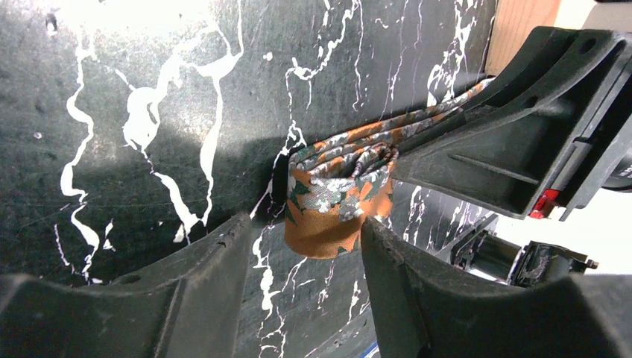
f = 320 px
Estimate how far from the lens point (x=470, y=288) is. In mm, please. Approximately 65 mm.
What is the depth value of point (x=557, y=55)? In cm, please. I'd estimate 17.9 cm.
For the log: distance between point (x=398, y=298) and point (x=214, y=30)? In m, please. The distance is about 0.108 m.
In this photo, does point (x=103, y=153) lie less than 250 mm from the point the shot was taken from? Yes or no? yes
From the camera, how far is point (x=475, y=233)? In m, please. 0.503 m from the camera.
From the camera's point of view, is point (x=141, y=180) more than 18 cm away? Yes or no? no
